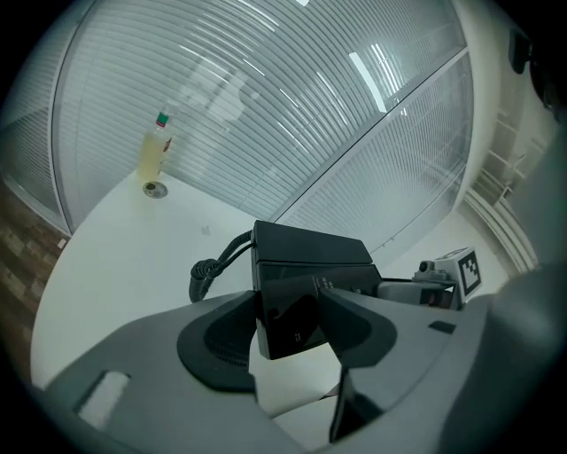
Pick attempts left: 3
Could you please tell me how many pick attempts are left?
There are 3 pick attempts left.

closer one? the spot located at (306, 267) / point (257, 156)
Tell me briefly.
The spot located at (306, 267) is in front.

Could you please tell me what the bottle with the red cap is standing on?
The bottle's cap is actually green, and it is standing on a white table.

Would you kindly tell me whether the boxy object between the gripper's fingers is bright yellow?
No, the boxy object between the fingers is black.

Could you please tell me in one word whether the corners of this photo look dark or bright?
Dark

